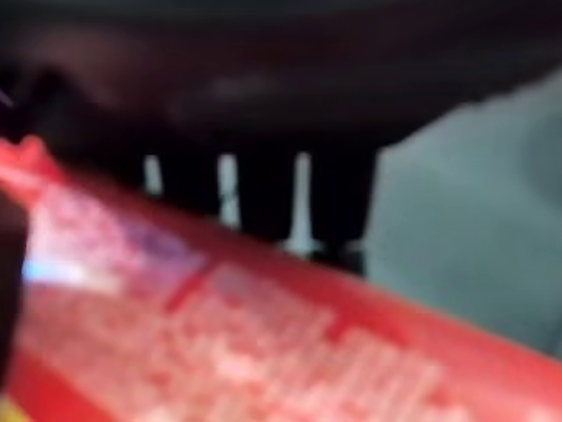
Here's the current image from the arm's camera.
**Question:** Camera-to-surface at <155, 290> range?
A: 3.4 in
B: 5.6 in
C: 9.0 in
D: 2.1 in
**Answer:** A

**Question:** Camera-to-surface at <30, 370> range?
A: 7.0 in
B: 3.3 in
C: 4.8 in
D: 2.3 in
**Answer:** B

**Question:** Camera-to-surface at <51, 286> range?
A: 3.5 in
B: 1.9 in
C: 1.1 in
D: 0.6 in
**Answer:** A

